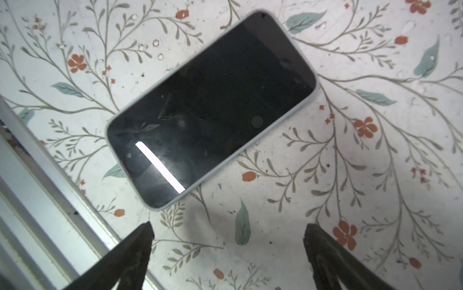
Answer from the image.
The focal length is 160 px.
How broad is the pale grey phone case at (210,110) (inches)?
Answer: 3.0 inches
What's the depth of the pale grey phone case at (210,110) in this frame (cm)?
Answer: 12.0 centimetres
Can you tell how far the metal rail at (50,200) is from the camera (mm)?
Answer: 129 millimetres
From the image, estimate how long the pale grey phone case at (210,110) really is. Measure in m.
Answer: 0.152 metres
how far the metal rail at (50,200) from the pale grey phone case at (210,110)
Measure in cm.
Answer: 14.6 centimetres
